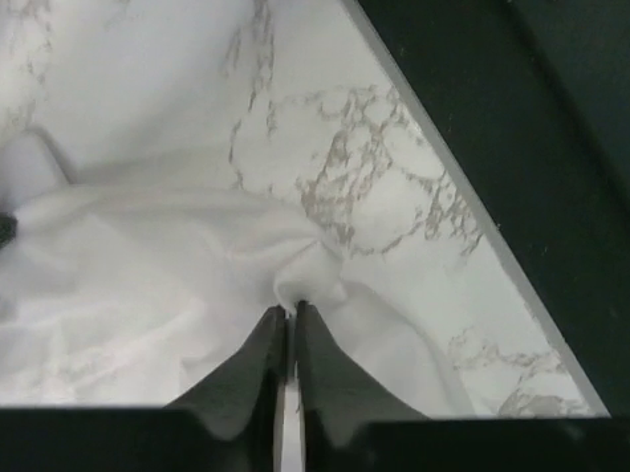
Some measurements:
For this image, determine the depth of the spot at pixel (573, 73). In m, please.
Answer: The depth of the spot at pixel (573, 73) is 0.146 m.
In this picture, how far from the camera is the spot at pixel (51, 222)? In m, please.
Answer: From the lens, the spot at pixel (51, 222) is about 0.231 m away.
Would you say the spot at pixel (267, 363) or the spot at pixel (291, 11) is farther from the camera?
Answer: Of the two, the spot at pixel (267, 363) and the spot at pixel (291, 11), the farther is the spot at pixel (291, 11).
